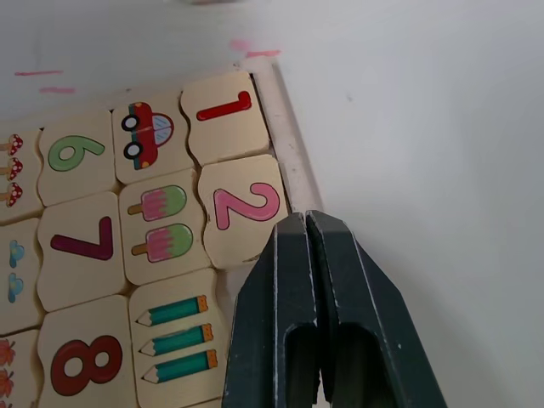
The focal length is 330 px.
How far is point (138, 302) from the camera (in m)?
0.100
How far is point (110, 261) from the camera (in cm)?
10.5
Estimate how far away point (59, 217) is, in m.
0.112
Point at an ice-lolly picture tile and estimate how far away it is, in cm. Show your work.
Location: (222, 108)
Opposite edges: (190, 125), (260, 109)
Apparent size = sqrt((260 - 190)^2 + (125 - 109)^2) = 72 px
True size: about 2.6 cm
Distance = focal length * true size / apparent size = 330 * 2.6 / 72 = 11.9 cm
